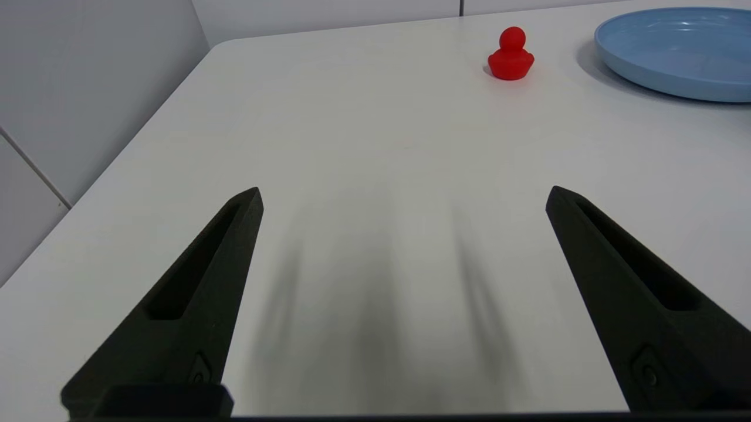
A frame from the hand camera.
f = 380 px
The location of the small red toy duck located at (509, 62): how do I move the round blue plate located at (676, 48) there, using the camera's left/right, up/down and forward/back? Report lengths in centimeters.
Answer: left 18.8, then down 2.5, then back 2.4
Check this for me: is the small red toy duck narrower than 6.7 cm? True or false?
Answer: True.
